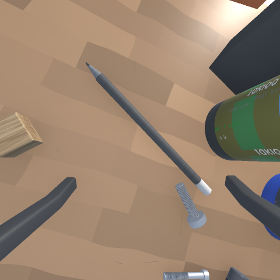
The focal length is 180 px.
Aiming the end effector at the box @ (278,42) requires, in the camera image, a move up.
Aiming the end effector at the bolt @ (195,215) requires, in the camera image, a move down.
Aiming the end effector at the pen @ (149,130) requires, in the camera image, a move up.
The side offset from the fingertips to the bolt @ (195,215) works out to 3.6 cm right.
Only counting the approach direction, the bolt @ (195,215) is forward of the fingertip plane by 0.7 cm.
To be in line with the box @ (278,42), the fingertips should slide 8.6 cm right.
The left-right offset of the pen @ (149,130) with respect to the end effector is 0.1 cm left.
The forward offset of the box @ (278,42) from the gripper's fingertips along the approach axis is 1.8 cm.
